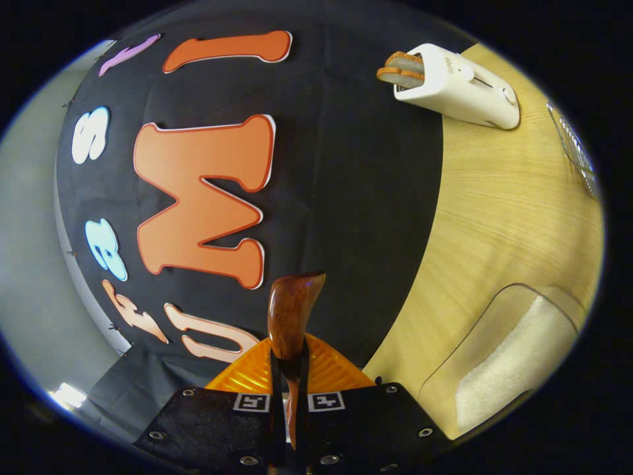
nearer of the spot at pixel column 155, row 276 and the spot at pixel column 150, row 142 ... The spot at pixel column 150, row 142
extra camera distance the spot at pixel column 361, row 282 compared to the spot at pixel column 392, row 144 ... 0.094 m
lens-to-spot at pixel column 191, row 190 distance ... 0.346 m
